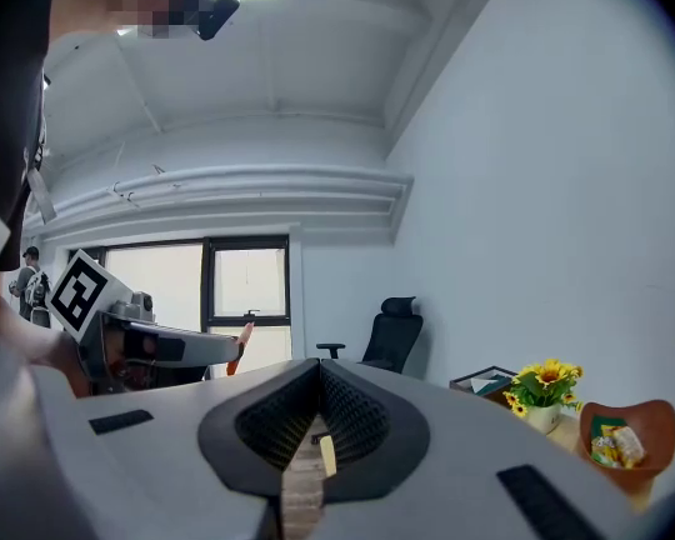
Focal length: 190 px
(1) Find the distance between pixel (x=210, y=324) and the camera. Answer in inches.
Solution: About 65.5 inches
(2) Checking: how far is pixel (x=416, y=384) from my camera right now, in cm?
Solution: About 7.5 centimetres
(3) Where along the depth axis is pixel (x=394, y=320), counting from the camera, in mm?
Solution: About 1477 millimetres
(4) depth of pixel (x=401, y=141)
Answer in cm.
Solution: About 152.0 centimetres
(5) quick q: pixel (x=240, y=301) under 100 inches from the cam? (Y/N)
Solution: Y
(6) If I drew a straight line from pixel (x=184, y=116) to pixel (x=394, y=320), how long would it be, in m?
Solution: About 3.254 metres
